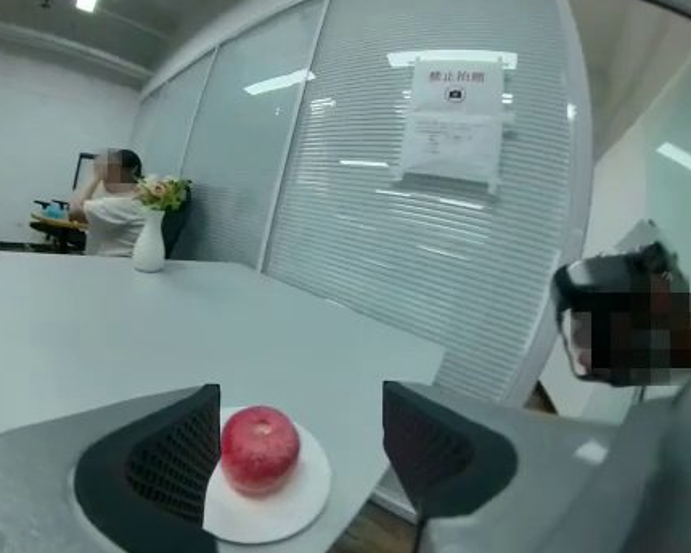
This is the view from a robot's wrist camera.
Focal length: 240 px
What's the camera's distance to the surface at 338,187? ~0.925 m
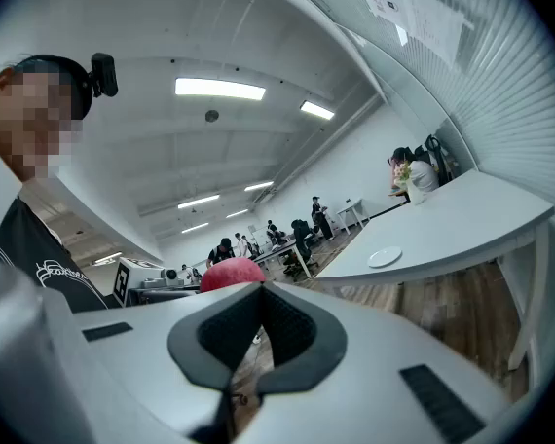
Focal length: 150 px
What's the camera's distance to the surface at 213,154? ~3.720 m
